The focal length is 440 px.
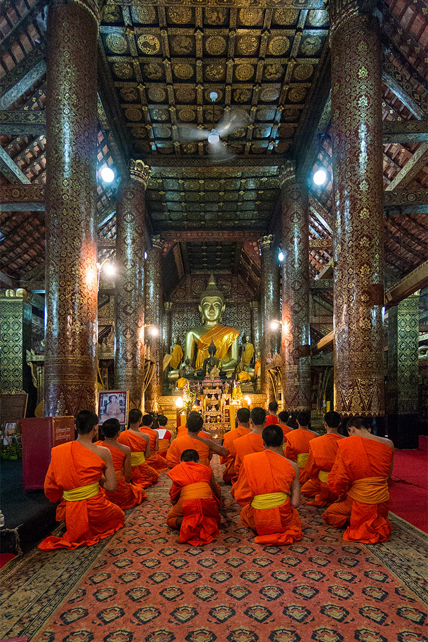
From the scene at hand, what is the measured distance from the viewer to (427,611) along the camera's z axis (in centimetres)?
275

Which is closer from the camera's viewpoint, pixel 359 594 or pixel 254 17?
pixel 359 594

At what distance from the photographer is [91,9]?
670 centimetres

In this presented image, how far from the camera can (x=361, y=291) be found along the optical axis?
616 centimetres

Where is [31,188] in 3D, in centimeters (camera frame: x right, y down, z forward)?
(-292, -212, 701)

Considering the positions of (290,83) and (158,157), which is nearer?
(290,83)

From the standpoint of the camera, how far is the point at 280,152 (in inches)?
472

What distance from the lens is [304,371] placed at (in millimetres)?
10914

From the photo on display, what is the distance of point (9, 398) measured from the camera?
880 centimetres

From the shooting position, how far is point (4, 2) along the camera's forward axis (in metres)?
6.92

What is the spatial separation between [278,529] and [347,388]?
8.55 ft

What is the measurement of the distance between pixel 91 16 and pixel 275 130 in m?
5.55

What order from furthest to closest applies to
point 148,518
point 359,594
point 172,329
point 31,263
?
point 172,329 > point 31,263 > point 148,518 > point 359,594

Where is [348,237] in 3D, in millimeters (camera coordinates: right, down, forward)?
(1950, -1218, 6375)

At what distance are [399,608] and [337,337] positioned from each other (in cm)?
406

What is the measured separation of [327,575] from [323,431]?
30.7ft

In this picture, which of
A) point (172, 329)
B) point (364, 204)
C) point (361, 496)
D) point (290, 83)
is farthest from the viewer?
point (172, 329)

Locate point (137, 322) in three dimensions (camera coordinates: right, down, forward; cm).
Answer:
(-195, 5, 1118)

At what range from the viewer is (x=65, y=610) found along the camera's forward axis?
2.80 metres

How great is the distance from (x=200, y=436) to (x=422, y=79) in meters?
7.71

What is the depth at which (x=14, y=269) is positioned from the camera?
1402 cm

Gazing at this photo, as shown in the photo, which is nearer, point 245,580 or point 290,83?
point 245,580

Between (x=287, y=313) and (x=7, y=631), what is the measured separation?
9564mm
